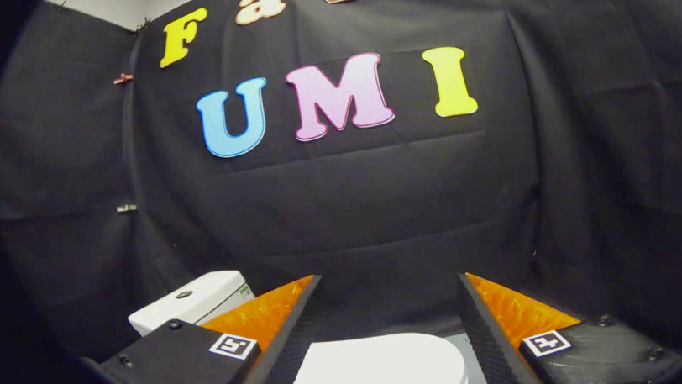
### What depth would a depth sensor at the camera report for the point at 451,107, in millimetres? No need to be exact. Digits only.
842

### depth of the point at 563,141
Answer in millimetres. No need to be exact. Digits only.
687

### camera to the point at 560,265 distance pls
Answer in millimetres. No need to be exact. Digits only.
781

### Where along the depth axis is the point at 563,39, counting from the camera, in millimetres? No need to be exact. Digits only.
518

